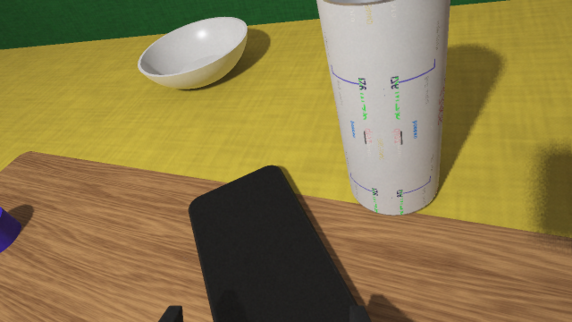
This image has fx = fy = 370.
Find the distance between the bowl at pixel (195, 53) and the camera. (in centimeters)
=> 43.1
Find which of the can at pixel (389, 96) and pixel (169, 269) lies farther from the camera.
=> pixel (169, 269)
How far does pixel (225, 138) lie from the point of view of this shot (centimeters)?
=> 31.4
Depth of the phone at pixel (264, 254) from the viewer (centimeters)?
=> 21.1
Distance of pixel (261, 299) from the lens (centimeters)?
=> 19.2
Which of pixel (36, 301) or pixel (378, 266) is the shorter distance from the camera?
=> pixel (378, 266)
